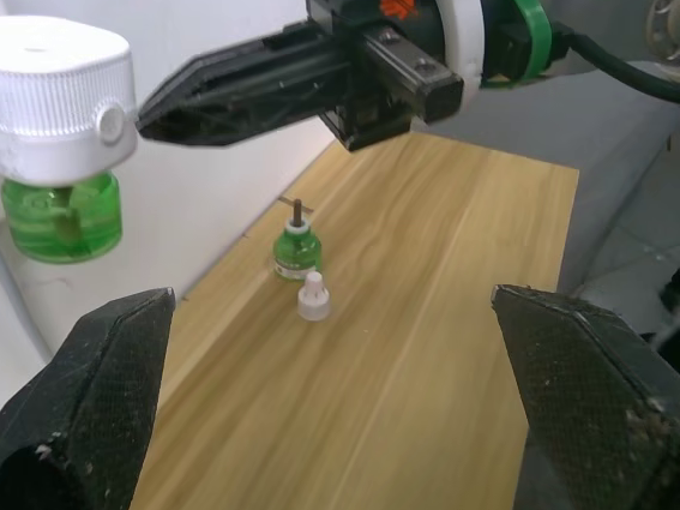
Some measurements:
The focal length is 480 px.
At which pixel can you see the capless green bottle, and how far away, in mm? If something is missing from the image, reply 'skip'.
<293, 251>, 422 mm
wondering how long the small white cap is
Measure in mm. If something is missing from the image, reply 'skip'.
42 mm
